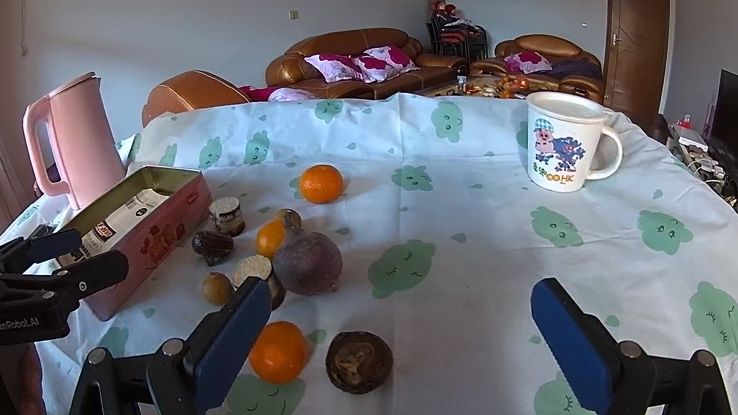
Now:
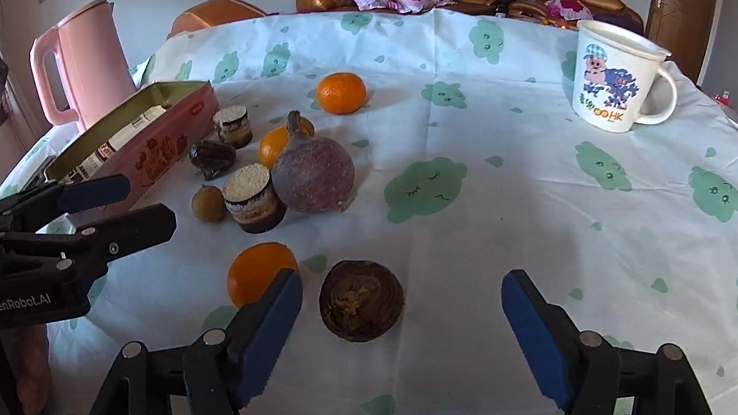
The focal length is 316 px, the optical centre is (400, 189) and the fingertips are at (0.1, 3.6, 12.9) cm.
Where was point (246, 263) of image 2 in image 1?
[263, 340]
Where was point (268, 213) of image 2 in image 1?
[272, 296]
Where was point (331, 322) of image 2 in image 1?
[337, 380]
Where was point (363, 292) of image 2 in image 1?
[361, 355]
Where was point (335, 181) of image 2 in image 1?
[328, 269]
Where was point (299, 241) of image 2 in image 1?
[302, 319]
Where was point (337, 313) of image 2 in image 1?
[341, 372]
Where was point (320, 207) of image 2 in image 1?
[316, 290]
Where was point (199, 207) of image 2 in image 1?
[210, 292]
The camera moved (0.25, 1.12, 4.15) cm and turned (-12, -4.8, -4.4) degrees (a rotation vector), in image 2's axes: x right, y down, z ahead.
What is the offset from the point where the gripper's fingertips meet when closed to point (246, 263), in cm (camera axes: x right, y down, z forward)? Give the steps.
Match in image 1: (263, 340)
Lens distortion: too large to triangulate
Depth by eye ≈ 13.0 cm
Right of the camera ≈ -7.1 cm
Down from the camera ≈ 3.4 cm
Offset = (right, down, depth) - fingertips = (-7.1, 3.4, 13.0) - (0.1, 3.6, 12.9) = (-7.2, -0.2, 0.1) cm
Would the fingertips close on that exact spot? no
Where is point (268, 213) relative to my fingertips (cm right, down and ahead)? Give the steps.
Match in image 1: (272, 296)
Lens distortion: too large to triangulate
Depth by eye ≈ 17.7 cm
Right of the camera ≈ -7.9 cm
Down from the camera ≈ 1.4 cm
Offset = (right, down, depth) - fingertips = (-7.9, 1.4, 17.7) - (0.1, 3.6, 12.9) = (-8.0, -2.2, 4.8) cm
Would the fingertips close on that exact spot? no
